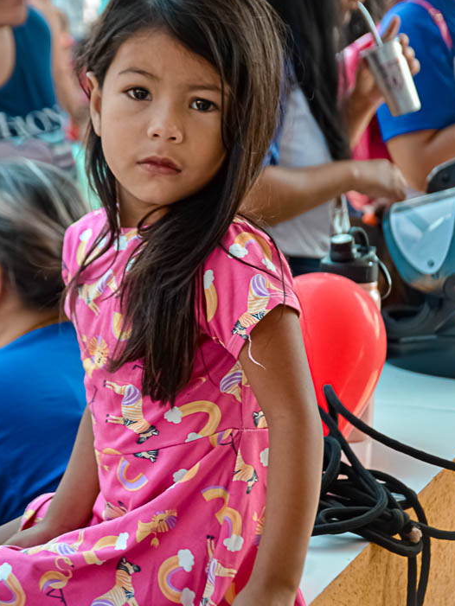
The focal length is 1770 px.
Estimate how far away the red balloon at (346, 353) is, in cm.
191.5
